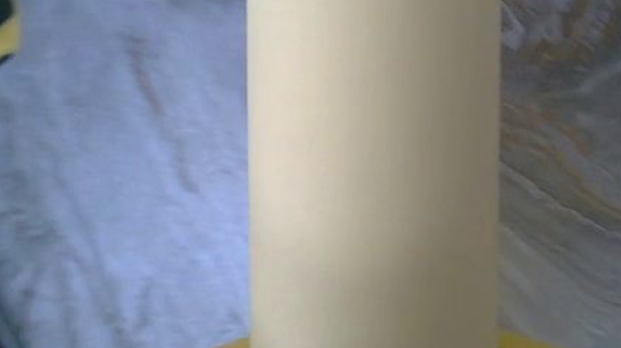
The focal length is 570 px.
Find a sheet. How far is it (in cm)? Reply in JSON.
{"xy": [375, 102], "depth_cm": 4.4}
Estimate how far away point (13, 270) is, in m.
0.40
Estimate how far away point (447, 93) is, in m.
0.05
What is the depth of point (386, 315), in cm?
4.4
